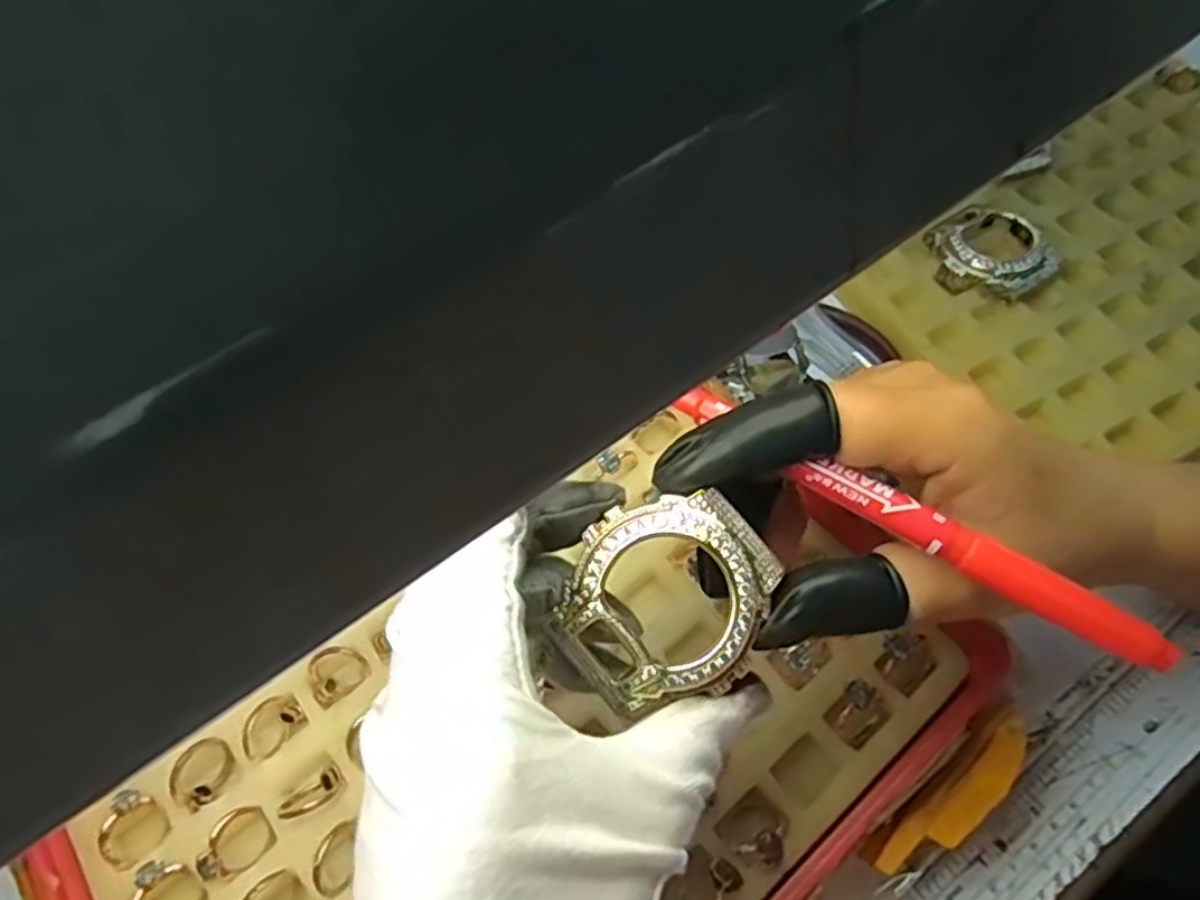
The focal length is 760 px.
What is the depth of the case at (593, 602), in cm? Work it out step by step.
Edge pixels: (582, 679), (752, 528)
True size ~ 5.5 cm
Apparent size = sqrt((752 - 582)**2 + (679 - 528)**2) = 227 px
Distance from the camera = focal length * true size / apparent size = 760 * 5.5 / 227 = 18.4 cm
